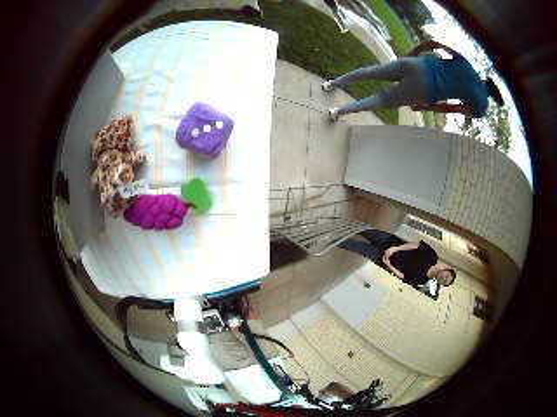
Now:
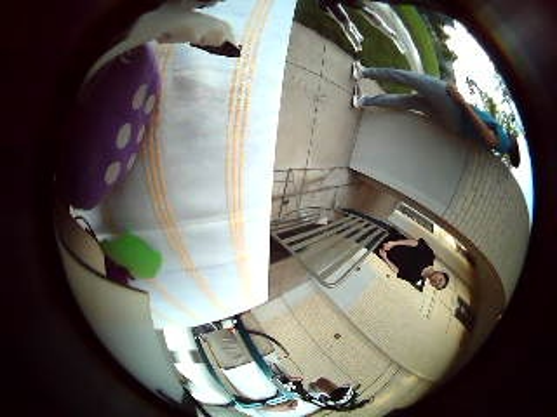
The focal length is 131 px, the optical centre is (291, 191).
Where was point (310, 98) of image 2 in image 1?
[303, 127]
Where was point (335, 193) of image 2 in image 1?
[334, 209]
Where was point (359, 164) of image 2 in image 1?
[353, 179]
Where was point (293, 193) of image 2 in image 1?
[294, 210]
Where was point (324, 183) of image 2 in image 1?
[323, 199]
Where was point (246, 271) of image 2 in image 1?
[254, 223]
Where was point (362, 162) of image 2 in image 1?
[356, 177]
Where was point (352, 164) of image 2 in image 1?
[347, 180]
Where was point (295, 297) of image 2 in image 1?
[304, 320]
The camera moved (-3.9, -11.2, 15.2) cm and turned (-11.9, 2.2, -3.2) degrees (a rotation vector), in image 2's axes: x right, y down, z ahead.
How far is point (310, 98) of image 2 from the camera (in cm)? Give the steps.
Same point in image 1: (303, 127)
Lens distortion: too large to triangulate
Estimated depth: about 85.1 cm
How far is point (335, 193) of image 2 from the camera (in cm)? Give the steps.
Same point in image 1: (334, 209)
Lens distortion: small
Corrected for the turn = (334, 209) rotated by (11.9, -2.2, 3.2) degrees = (328, 184)
Parallax in y = 184 - 193 = -9 px, too small to triangulate
Estimated depth: about 160.1 cm
